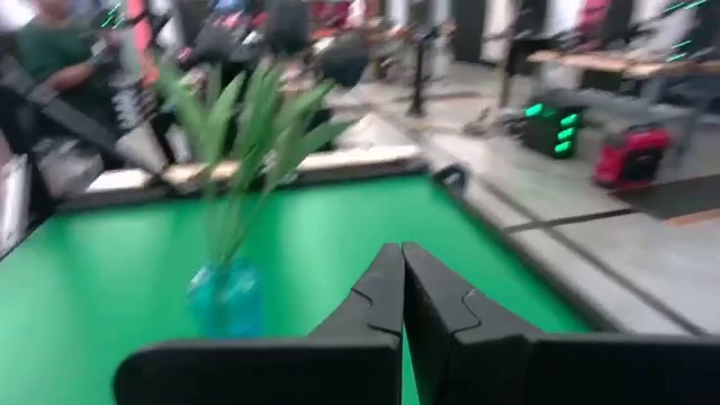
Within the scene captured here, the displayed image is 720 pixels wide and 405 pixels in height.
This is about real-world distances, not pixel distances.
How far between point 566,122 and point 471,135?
3.320 ft

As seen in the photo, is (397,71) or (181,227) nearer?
(181,227)

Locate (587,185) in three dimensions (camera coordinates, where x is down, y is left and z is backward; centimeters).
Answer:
(-11.7, -174.1, -274.9)

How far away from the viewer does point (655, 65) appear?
102.83 inches

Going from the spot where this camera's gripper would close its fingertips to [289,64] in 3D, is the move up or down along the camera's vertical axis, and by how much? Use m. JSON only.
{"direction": "up", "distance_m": 0.125}

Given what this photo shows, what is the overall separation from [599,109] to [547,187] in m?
0.946

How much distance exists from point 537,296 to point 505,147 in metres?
3.410

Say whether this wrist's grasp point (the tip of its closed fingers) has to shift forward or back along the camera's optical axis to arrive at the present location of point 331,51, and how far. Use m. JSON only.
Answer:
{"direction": "forward", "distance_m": 0.175}

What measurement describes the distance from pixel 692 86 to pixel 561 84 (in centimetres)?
94.8

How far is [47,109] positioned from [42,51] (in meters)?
2.063

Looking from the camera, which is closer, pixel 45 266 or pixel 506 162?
pixel 45 266

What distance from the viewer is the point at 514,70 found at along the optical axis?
13.540ft

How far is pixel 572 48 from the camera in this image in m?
3.497

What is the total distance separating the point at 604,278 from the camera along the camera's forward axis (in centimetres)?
177.3

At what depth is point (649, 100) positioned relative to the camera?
9.264 feet

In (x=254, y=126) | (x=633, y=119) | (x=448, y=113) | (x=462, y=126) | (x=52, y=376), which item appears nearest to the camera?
(x=254, y=126)

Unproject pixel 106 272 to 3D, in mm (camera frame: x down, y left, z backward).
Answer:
(102, 357, -509)

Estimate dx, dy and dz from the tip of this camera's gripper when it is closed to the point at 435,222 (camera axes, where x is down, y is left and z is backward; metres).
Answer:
(0.018, -0.120, -0.508)

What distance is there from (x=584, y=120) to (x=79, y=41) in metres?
3.949

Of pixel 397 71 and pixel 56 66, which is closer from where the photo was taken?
pixel 56 66

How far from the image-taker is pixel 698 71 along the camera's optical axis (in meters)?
2.696

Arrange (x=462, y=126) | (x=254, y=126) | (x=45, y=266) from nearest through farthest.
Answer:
(x=254, y=126), (x=45, y=266), (x=462, y=126)

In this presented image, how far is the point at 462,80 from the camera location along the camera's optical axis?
6.017 m

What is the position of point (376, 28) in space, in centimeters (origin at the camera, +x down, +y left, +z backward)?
(-260.4, -26.2, -550.1)

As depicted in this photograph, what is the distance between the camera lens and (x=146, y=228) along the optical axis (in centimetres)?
61.9

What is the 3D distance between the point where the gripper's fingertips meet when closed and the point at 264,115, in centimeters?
21.5

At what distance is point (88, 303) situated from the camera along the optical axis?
452 millimetres
